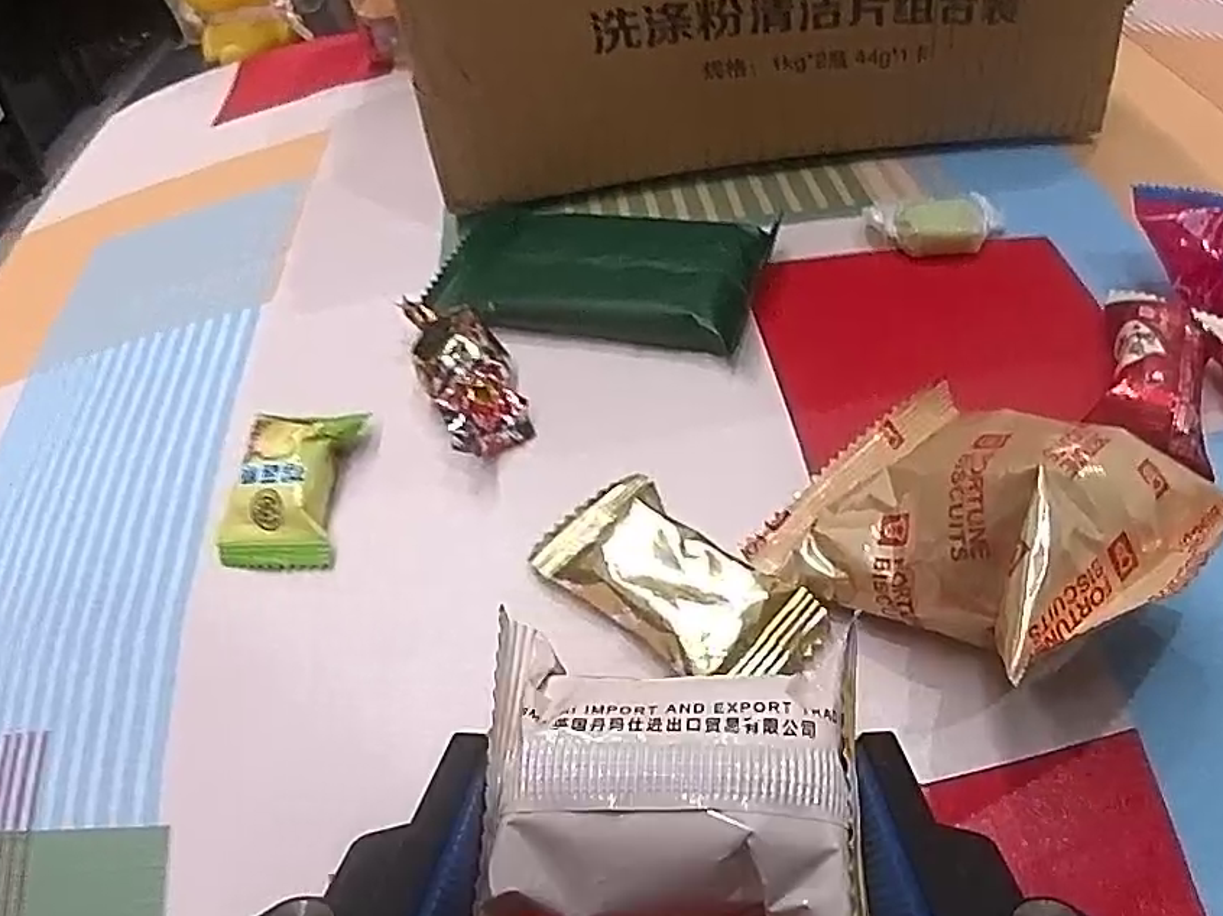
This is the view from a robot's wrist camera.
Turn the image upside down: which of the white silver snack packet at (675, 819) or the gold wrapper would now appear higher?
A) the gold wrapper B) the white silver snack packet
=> B) the white silver snack packet
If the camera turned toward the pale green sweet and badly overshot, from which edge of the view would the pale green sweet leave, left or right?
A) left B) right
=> A) left
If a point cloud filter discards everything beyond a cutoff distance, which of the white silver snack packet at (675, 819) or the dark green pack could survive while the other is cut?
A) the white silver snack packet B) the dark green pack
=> A) the white silver snack packet
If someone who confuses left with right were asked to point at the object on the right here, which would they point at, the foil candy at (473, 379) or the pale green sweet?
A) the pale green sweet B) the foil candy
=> B) the foil candy
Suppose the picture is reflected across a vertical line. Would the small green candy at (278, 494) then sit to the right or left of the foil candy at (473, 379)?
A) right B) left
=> A) right
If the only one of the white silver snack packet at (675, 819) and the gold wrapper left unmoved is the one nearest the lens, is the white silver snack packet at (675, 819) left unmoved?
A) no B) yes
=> B) yes
